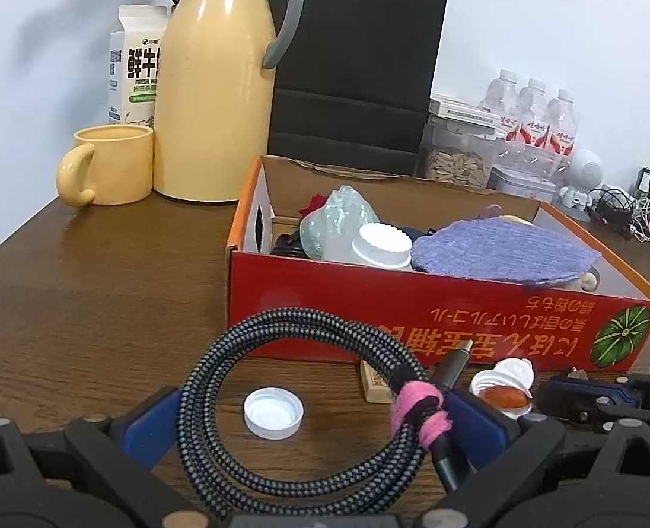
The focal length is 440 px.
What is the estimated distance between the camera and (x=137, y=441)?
0.106 m

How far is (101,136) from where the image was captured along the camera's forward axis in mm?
481

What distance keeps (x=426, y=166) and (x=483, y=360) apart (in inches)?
17.01

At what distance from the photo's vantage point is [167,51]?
1.402 ft

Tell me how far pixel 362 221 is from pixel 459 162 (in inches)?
13.67

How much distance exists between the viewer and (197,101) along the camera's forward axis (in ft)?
1.451

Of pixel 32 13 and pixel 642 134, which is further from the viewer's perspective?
pixel 642 134

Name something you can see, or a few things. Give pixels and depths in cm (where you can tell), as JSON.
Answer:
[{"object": "coiled black braided cable", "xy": [302, 410]}, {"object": "red cardboard box", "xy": [438, 315], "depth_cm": 25.7}, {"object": "yellow thermos", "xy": [219, 84], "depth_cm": 43.8}, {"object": "white bottle cap", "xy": [273, 412], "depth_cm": 21.6}]

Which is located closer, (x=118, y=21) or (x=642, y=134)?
(x=118, y=21)

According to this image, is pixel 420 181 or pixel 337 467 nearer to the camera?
pixel 337 467

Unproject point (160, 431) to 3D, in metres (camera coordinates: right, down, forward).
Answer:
(-0.050, 0.051, 0.122)

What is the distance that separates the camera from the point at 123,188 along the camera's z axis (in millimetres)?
453

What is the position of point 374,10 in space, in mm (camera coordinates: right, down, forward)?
(70, -355, 545)

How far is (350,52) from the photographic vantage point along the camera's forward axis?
0.571m

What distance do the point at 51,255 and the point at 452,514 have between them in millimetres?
388

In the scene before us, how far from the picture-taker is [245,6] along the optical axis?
418 mm

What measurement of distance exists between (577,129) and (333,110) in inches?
20.02

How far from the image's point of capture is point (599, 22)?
64.2 centimetres
